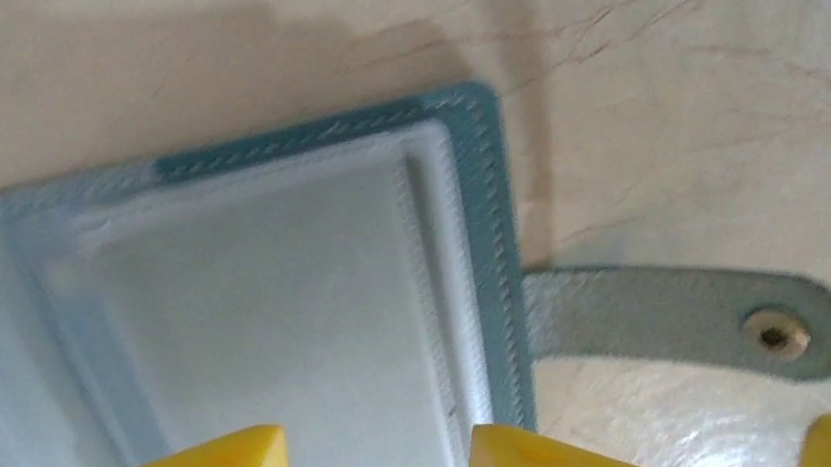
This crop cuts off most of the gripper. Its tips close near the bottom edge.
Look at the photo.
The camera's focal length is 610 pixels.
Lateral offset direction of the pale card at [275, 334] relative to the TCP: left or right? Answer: left
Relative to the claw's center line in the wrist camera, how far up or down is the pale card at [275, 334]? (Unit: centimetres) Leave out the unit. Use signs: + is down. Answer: -0.9
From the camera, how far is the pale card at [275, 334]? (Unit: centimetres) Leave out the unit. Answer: 10.7
